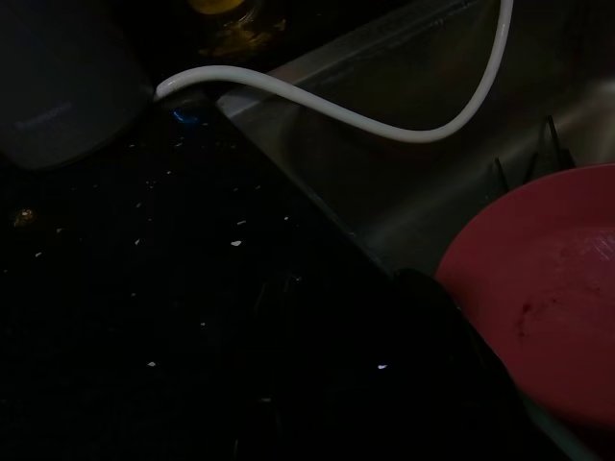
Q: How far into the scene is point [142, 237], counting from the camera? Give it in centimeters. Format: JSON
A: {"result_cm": 17.3}
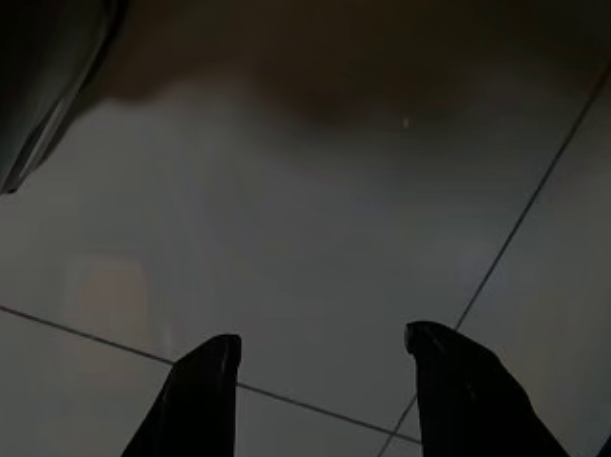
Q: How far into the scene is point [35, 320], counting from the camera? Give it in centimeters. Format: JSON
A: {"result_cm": 60.1}
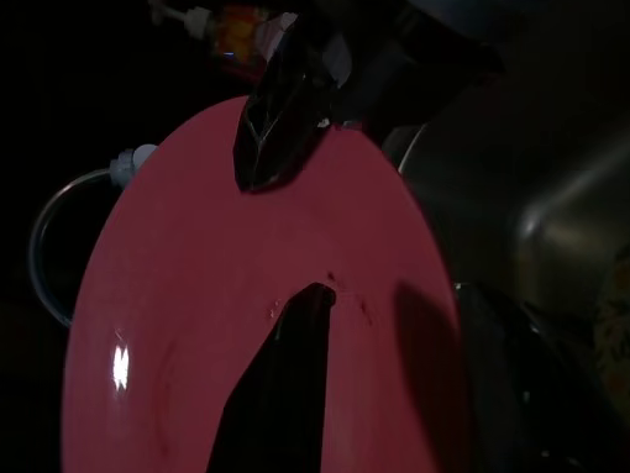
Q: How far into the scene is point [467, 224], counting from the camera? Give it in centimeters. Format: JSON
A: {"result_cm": 56.7}
